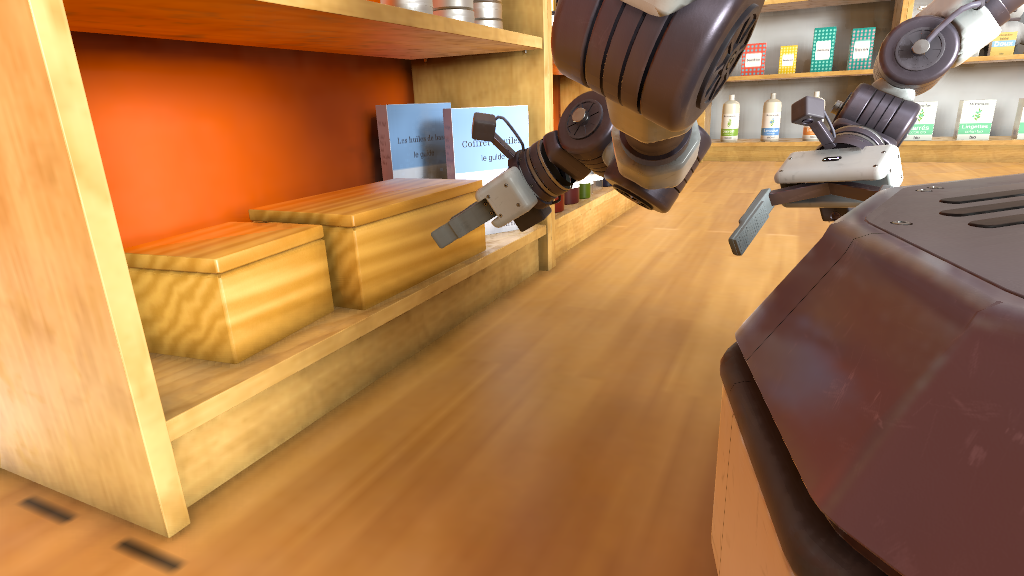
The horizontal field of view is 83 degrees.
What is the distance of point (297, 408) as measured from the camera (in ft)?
1.910

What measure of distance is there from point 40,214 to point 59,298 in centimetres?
6.1

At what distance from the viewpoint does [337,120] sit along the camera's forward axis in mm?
971

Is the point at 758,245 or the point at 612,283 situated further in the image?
the point at 758,245

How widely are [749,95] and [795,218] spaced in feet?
5.770

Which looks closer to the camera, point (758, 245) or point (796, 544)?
point (796, 544)

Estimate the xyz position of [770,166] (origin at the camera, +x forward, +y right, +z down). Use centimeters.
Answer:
(258.7, 114.8, -54.0)

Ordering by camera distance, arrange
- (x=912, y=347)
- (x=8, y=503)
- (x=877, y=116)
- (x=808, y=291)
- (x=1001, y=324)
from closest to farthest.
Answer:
(x=1001, y=324)
(x=912, y=347)
(x=808, y=291)
(x=8, y=503)
(x=877, y=116)

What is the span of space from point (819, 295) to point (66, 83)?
1.429 ft

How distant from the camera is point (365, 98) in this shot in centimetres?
102.9

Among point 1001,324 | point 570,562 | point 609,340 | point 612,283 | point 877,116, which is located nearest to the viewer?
point 1001,324

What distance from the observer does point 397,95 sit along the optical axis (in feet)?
3.640

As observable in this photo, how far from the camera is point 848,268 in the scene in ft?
0.785

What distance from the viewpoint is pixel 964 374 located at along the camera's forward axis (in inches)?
6.23

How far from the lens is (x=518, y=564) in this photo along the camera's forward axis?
408mm

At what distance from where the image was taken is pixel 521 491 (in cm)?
48.5

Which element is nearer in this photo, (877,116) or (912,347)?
(912,347)

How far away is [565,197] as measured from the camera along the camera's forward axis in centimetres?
128.4

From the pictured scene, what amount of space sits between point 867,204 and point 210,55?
77.3cm

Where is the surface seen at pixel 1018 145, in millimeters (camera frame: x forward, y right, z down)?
(2377, 2068, -582)

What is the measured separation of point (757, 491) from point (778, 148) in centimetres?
287.3

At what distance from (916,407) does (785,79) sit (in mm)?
3183

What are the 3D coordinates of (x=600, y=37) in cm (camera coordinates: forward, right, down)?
(31.7, 4.8, -13.6)
